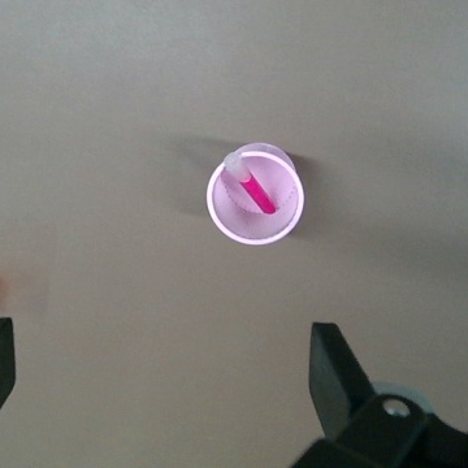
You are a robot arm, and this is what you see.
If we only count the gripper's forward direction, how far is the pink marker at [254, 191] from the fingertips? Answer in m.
0.340 m
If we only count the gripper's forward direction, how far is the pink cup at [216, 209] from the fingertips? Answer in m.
0.330 m
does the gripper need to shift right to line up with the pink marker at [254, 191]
yes
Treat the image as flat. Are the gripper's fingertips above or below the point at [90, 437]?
above
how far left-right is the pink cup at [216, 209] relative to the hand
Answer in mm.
right by 32 mm
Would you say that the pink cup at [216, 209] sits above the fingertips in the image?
yes
